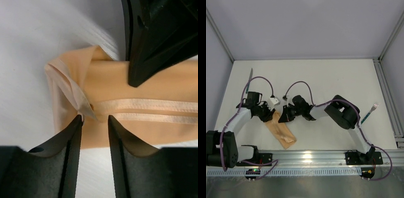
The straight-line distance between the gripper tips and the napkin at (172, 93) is 0.089 metres.
